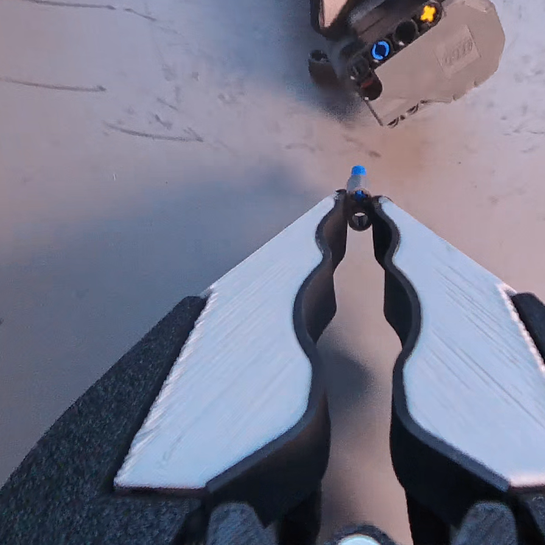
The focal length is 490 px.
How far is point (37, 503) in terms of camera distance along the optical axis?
6.9 centimetres

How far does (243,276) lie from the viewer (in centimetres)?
10.4

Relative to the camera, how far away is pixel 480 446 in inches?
2.55

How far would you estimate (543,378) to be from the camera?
0.07 metres

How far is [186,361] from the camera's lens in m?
0.09

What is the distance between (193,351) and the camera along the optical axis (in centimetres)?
8.8

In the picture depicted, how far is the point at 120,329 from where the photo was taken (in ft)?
0.56

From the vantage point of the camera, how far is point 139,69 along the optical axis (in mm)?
195

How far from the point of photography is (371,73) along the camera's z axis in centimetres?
13.9
